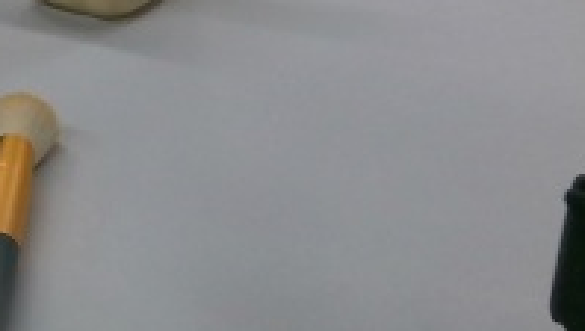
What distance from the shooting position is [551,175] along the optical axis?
0.246 meters

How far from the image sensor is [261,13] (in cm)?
35.1

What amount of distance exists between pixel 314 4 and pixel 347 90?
0.092 metres

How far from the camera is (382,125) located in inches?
10.53

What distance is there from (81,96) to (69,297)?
120mm

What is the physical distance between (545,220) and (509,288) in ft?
0.118

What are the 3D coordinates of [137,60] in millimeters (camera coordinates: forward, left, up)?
(305, 76, 51)

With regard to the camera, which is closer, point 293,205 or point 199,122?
point 293,205

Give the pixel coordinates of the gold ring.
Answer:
(4,190)

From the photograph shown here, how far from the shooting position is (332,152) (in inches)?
9.94

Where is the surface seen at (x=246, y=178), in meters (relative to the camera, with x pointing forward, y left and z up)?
(0.237, 0.018, -0.005)

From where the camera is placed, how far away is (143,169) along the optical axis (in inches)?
9.36

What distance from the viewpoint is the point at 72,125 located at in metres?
0.258

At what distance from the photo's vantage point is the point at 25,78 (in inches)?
11.35

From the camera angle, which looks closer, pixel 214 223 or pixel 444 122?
pixel 214 223

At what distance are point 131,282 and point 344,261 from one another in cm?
6.6

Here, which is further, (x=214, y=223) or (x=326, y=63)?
(x=326, y=63)

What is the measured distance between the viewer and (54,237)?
0.206 meters
